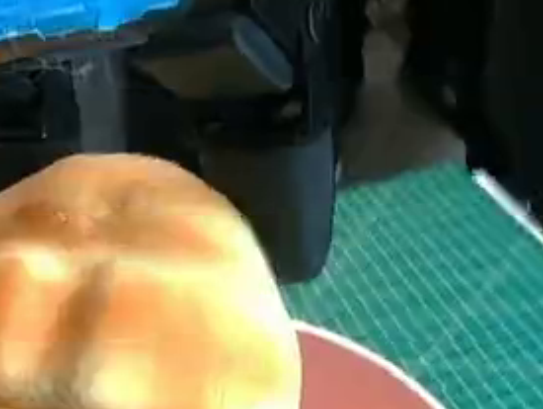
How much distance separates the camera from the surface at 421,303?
451 mm or so.

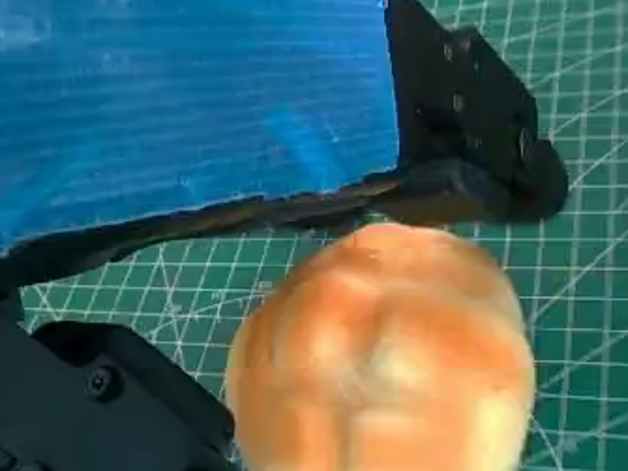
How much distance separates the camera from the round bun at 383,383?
147 mm or so.

